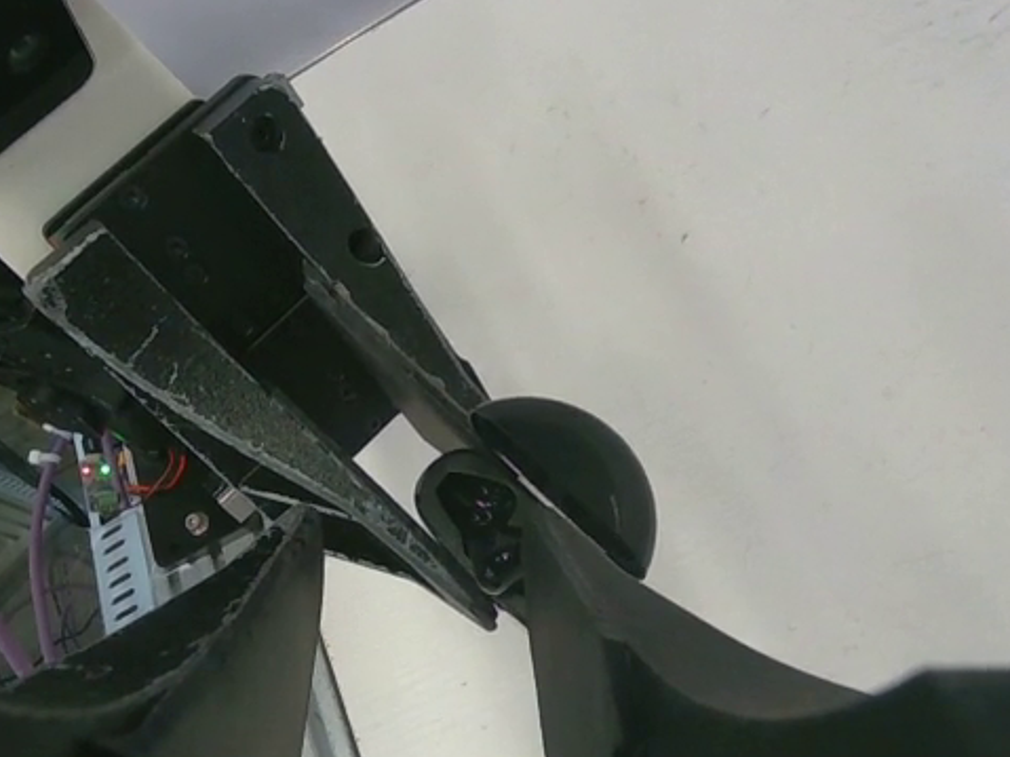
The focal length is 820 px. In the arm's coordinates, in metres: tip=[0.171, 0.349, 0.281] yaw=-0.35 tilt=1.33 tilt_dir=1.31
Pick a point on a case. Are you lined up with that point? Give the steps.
Case: pixel (481, 509)
Going straight down, the gripper lands at: (463, 554)
Offset right in the picture: about 0.005 m
Offset up in the picture: about 0.008 m
Picture right, in the arm's axes = (cos(yaw), sin(yaw)) = (cos(-0.35), sin(-0.35)) = (0.939, -0.343)
Picture up, in the arm's axes = (-sin(yaw), cos(yaw)) = (0.343, 0.939)
Move = offset right * picture right + offset up * picture up = 0.005 * (0.939, -0.343) + 0.008 * (0.343, 0.939) = (0.007, 0.006) m
New position = tip + move = (0.171, 0.349) + (0.007, 0.006) = (0.178, 0.355) m
Length of the move = sqrt(0.007^2 + 0.006^2) = 0.009 m
Lined up (within 0.02 m)? 0.009 < 0.02, so yes
